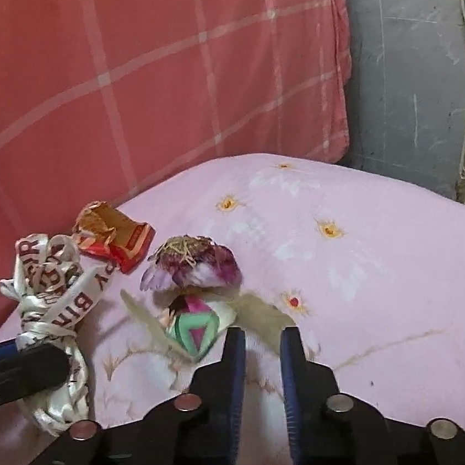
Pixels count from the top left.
| the purple dried flower seen at [185, 261] camera depth (cm) | 14.9 |
| the purple dried flower seen at [185, 261] overall length (cm) | 3.9 |
| the pink bedsheet seen at [66, 59] distance from viewpoint (cm) | 17.3 |
